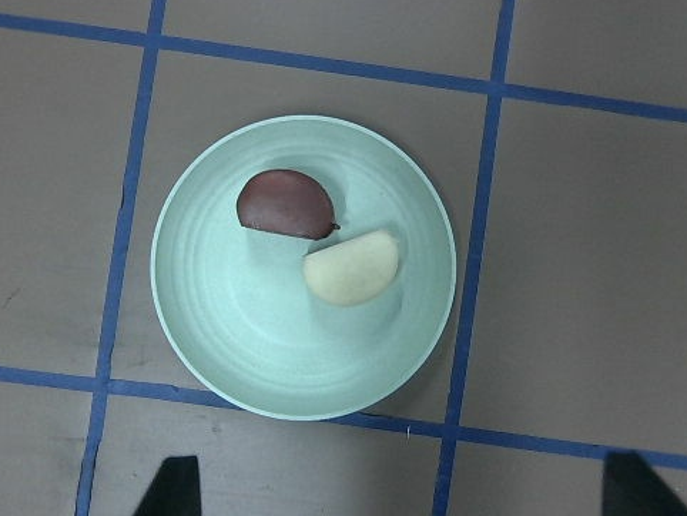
Q: Could you estimate how far point <174, 272> is from the camera, in mm?
A: 448
Q: What is the distance between the camera and point <369, 154>, in mm?
A: 447
Q: depth of point <367, 158>
Use mm.
A: 450
Q: If I drew a straight line from point <367, 158> to point <109, 438>, how long would it be, in mm?
A: 264
Q: Need depth of point <103, 387> from the camera. Use mm.
A: 464
Q: So how far away from us is point <459, 463> in this picture, in mm?
A: 465
